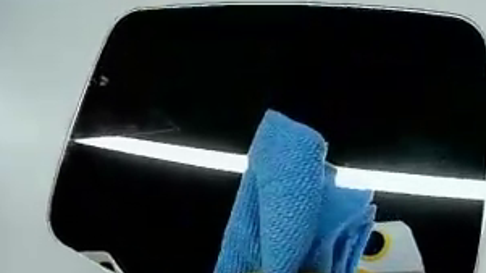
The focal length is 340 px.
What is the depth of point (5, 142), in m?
0.226
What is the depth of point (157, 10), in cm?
21.0
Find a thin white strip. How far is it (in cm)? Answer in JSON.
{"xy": [176, 154], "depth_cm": 16.4}
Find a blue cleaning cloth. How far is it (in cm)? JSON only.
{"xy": [296, 223], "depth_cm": 10.0}
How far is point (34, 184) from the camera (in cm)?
19.7
